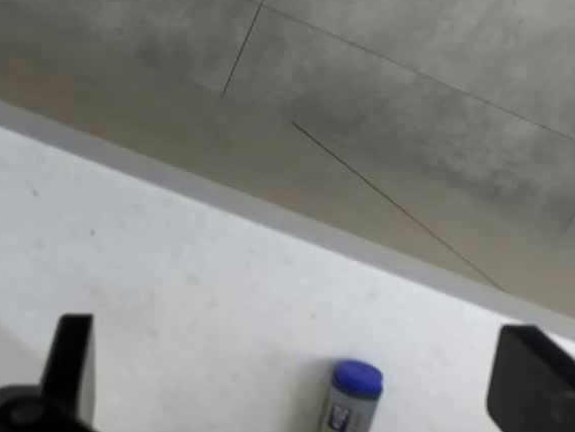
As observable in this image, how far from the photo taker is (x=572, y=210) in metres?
1.354

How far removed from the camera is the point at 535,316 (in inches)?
12.16

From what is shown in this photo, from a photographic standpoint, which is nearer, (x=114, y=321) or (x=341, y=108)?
(x=114, y=321)

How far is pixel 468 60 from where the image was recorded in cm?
122.8

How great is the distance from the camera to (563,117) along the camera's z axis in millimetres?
1294

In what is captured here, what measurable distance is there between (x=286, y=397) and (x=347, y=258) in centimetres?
6.0

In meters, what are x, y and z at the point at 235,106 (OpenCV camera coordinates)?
(-0.078, -0.161, 1.111)

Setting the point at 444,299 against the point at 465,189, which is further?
the point at 465,189

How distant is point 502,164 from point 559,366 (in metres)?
1.197

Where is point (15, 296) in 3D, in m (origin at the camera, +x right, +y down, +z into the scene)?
(-0.098, 0.029, 0.256)

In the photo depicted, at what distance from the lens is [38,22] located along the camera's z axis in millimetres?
1068

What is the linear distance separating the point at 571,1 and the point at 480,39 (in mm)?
141

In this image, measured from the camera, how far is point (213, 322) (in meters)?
0.273

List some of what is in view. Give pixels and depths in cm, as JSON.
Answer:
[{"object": "marker", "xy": [343, 428], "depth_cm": 27.6}]

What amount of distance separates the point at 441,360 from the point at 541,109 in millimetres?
1065

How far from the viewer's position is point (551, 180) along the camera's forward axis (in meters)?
1.328

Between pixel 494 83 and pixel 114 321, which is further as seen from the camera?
pixel 494 83

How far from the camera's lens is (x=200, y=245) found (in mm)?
264
